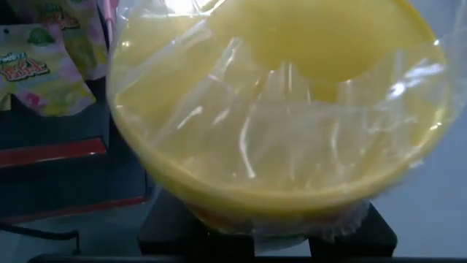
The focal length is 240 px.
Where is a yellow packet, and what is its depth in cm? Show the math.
Location: (39, 73)
Edges: (15, 25), (61, 115)
Apparent size = √((61 - 15)² + (115 - 25)²) = 101 px
True size ≈ 19.1 cm
Distance from the camera = focal length · true size / apparent size = 240 · 19.1 / 101 = 45.4 cm
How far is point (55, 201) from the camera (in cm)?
82.9
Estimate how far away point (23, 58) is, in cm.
43.1
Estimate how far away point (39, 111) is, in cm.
52.2
